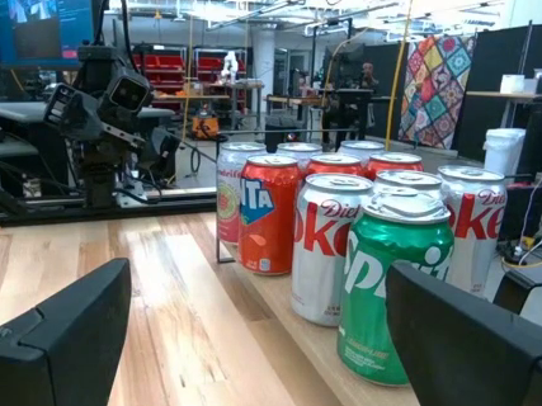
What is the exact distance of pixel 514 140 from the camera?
3.718 m

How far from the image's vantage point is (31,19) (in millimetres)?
1598

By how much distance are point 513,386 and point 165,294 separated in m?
0.453

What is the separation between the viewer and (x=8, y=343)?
0.189 feet

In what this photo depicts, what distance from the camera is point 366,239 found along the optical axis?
0.926 feet

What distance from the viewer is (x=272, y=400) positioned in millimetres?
336

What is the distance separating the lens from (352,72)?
455.6cm

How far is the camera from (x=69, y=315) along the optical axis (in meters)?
0.068

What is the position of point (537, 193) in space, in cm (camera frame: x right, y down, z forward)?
(170.7, -6.0, 281.1)

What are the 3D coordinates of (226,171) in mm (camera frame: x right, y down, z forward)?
(-54, -37, 482)

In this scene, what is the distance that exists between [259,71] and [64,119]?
15.833 feet

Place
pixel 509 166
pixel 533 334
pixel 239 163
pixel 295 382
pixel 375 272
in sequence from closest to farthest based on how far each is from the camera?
pixel 533 334
pixel 375 272
pixel 295 382
pixel 239 163
pixel 509 166

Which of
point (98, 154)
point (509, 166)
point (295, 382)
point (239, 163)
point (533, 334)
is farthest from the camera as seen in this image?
point (509, 166)

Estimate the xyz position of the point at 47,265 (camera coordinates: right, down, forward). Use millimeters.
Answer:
(-320, 90, 548)

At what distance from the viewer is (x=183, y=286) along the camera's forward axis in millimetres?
510

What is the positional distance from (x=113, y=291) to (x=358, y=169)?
0.358 metres

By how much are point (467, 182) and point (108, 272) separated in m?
0.363

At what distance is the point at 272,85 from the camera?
5.148m

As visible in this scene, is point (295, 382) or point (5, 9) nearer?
point (295, 382)

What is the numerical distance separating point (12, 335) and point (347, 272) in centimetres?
26.6

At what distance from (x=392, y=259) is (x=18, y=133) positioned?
1553 mm

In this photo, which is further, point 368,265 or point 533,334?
point 368,265

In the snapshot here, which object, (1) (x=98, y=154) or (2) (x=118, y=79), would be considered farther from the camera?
(1) (x=98, y=154)
